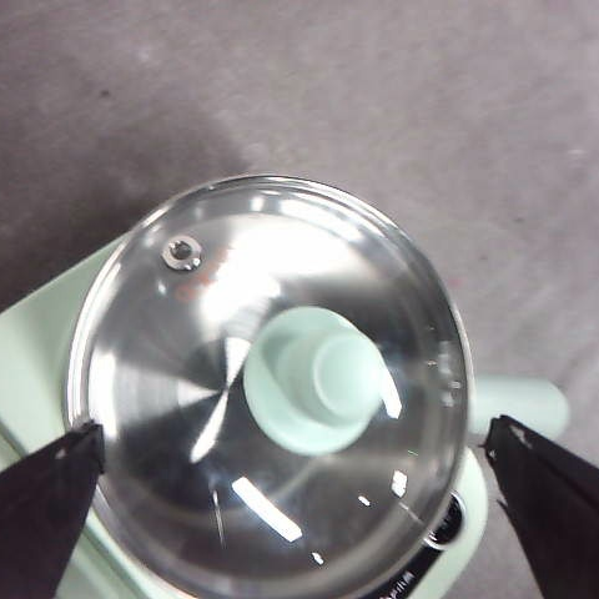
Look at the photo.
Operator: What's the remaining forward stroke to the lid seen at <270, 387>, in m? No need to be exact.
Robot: 0.06 meters
